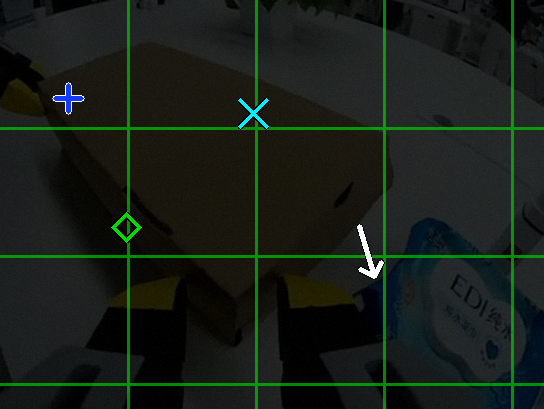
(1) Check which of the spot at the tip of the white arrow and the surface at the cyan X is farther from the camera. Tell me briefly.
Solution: The spot at the tip of the white arrow.
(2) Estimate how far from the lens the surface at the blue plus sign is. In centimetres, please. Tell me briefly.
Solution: Close to 18.8 centimeters.
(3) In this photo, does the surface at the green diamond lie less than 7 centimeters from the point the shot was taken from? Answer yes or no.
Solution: no
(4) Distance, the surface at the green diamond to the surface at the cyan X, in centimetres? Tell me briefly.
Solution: roughly 10.5 centimeters
